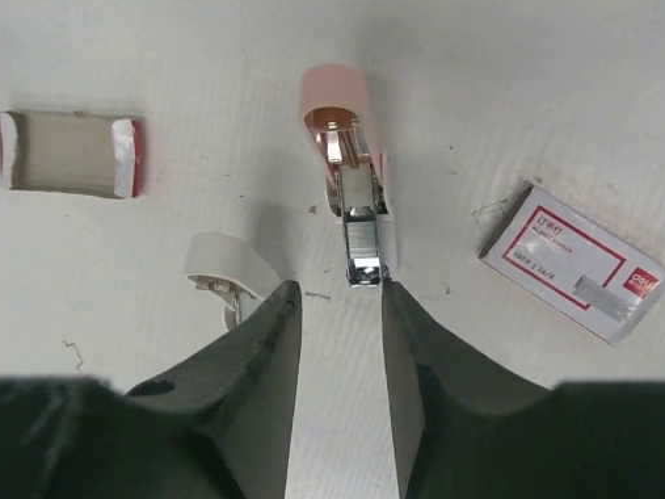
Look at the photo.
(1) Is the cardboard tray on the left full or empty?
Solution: It is empty.
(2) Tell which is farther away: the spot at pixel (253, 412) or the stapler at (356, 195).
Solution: the stapler at (356, 195)
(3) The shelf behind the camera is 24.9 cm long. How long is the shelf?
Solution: The shelf is 24.9 cm long.
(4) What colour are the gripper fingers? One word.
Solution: Black
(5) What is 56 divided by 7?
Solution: 56 divided by 7 is 8.
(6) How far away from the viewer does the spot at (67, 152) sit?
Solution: 25.4 cm
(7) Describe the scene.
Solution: A gripper is held above a pale, lightly marked surface with two staplers on it, one pinkish and one off-white. A shallow cardboard tray lies at the left, and a small printed box lies at the right.
